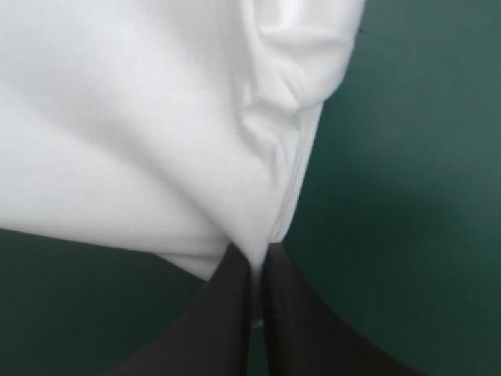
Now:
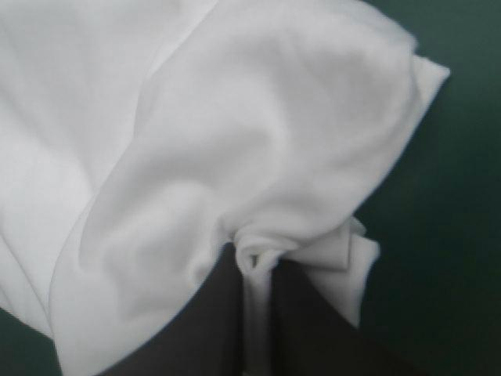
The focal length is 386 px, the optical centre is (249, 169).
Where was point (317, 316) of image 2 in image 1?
on the gripper
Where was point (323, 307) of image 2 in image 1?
on the gripper
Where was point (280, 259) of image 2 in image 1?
on the gripper
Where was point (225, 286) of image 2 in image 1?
on the gripper
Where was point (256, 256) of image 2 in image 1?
moved
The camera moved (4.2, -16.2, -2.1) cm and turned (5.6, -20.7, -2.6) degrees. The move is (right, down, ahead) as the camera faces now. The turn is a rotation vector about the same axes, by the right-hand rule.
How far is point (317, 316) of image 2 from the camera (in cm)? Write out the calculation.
In image 1: it moves with the camera, so can't triangulate
Estimated depth ~ 7.8 cm
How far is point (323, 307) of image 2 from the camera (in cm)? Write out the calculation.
In image 1: it moves with the camera, so can't triangulate
Estimated depth ~ 8.2 cm
